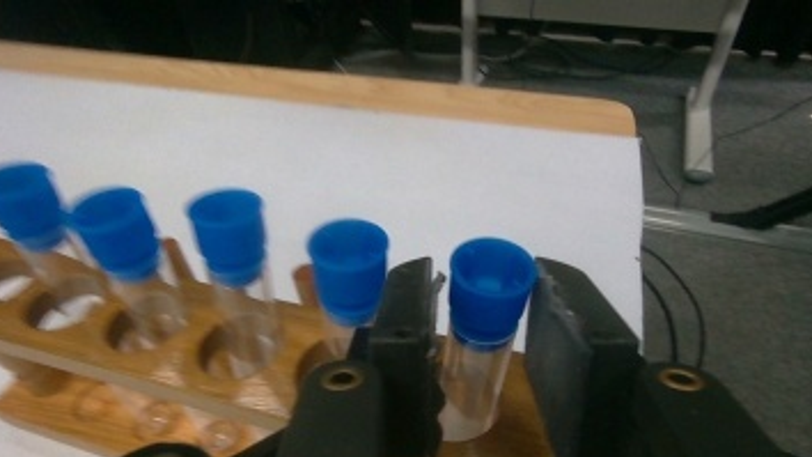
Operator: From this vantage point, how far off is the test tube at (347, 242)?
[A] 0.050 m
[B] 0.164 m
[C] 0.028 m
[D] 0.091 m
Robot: [D] 0.091 m
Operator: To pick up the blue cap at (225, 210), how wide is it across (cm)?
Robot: 1.4 cm
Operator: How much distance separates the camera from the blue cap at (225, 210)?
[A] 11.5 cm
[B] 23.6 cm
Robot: [A] 11.5 cm
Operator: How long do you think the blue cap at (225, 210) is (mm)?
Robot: 22 mm
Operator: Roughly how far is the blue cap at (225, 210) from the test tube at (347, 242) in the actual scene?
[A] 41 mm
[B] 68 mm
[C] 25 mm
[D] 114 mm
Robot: [A] 41 mm
